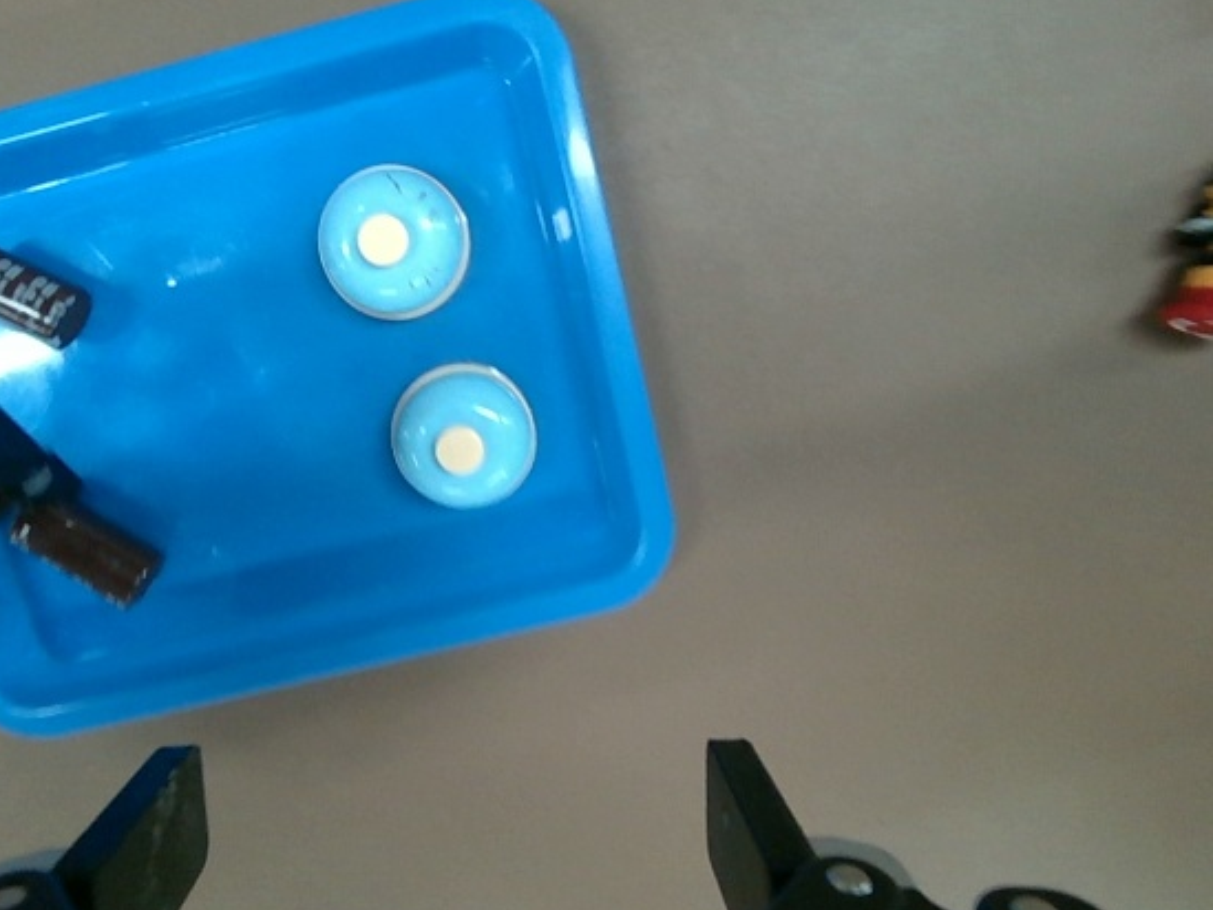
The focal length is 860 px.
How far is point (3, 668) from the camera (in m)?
0.380
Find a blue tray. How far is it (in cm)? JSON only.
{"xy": [219, 405], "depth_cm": 38.8}
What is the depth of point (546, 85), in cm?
33.5
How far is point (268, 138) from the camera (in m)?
0.366
